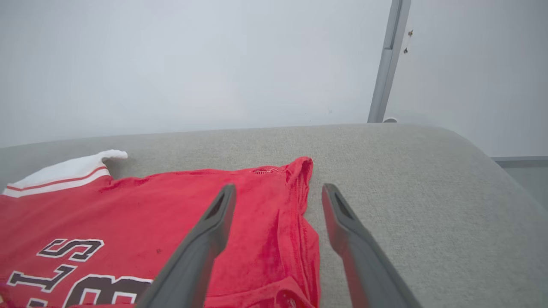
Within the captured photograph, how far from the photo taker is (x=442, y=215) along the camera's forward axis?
0.214m

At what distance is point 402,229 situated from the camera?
0.672 ft

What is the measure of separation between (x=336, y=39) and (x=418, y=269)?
436mm

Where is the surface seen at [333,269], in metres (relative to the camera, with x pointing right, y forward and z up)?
(0.052, 0.180, -0.101)

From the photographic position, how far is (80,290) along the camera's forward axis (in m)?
0.174

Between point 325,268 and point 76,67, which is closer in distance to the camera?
point 325,268

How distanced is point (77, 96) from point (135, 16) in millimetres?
262

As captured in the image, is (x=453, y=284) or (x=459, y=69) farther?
(x=459, y=69)

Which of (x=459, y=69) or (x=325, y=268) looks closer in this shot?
(x=325, y=268)

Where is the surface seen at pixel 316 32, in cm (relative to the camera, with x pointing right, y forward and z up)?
(9.0, 43.9, 25.4)

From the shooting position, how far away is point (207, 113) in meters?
0.532

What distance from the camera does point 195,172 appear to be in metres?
0.281

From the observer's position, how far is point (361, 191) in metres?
0.248

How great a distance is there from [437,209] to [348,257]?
0.214m

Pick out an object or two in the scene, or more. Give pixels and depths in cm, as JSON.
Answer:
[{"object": "grey upright post", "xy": [387, 64], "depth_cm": 48.0}, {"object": "garment", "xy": [150, 205], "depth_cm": 24.4}, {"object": "pale wall", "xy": [171, 64], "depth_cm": 46.9}]

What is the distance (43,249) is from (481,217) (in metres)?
0.464

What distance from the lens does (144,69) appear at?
0.473 meters

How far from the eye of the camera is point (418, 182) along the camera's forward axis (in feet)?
0.831
